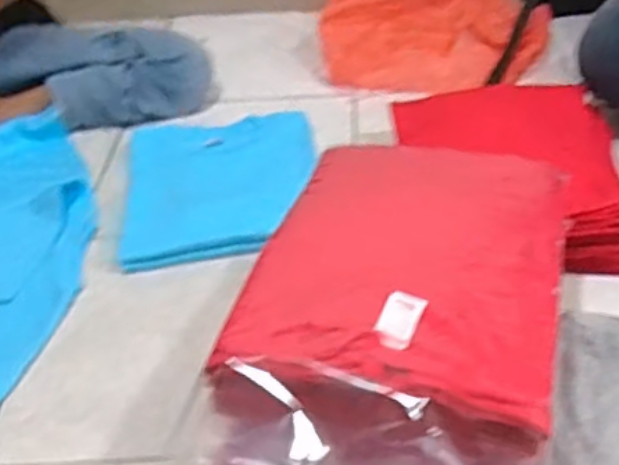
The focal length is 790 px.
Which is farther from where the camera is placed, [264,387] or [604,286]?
[604,286]

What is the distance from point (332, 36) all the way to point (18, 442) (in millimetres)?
887

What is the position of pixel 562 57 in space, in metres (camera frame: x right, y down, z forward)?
(0.460, -0.317, 1.415)

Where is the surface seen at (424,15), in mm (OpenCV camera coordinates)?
(211, -391, 1455)

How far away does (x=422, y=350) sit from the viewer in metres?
0.609

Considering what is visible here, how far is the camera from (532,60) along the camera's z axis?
4.661 ft

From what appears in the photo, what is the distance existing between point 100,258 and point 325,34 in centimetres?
60.8

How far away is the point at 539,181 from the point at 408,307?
29.1 centimetres

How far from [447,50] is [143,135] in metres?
0.553

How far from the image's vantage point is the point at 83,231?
3.749 ft

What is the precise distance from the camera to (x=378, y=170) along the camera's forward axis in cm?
85.3

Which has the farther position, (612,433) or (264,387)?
(612,433)

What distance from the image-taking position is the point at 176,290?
1.044m

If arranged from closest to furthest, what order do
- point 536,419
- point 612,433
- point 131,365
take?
1. point 536,419
2. point 612,433
3. point 131,365

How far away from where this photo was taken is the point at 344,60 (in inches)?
56.62

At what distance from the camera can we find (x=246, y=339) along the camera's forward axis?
63.8 centimetres

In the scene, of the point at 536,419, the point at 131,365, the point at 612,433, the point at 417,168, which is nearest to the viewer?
the point at 536,419

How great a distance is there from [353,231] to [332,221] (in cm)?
2.6

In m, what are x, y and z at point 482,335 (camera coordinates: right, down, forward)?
(0.140, 0.083, 0.623)

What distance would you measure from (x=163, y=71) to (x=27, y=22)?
238mm

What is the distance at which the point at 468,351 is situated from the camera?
1.986 feet

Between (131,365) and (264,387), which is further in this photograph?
(131,365)

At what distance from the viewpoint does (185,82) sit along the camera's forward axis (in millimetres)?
1363
